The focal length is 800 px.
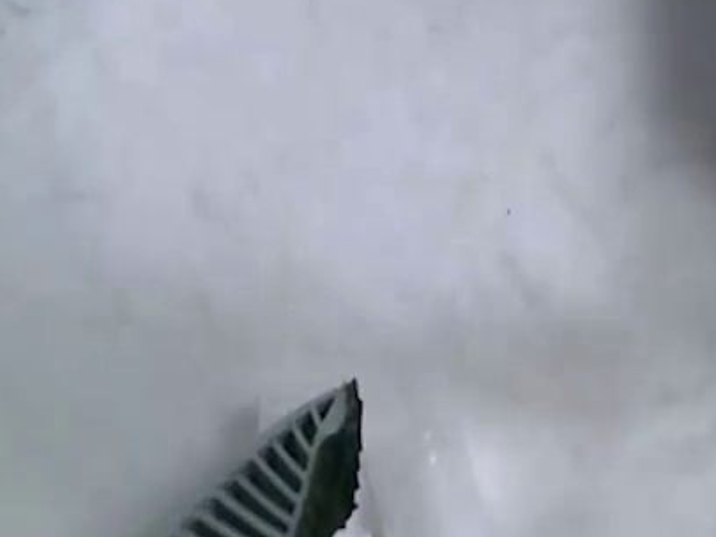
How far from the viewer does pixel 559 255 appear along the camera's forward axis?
5.97 inches

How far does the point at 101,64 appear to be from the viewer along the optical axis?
0.162 m

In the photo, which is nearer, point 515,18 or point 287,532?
point 287,532

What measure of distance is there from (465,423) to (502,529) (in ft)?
0.068

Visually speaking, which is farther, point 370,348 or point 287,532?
point 370,348

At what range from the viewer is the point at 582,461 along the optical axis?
0.480ft

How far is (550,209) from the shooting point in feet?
0.501

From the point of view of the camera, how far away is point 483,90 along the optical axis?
15.7cm

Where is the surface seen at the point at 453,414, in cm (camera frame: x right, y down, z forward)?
(1.8, 2.8, 14.9)

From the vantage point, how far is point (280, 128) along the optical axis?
158 millimetres

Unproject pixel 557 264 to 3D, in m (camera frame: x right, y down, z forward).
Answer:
(0.039, -0.001, 0.151)

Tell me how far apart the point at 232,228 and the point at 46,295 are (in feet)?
0.121

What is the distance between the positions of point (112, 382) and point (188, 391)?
0.047 ft

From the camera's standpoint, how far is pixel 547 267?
0.497 ft

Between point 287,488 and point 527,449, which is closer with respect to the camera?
point 287,488

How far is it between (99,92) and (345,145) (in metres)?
0.049

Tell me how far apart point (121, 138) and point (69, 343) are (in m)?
0.040

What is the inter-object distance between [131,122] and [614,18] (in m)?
0.097

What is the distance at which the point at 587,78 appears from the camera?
156 mm

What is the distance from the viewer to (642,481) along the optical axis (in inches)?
5.72

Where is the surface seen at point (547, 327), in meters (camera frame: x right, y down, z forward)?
(0.036, 0.011, 0.150)
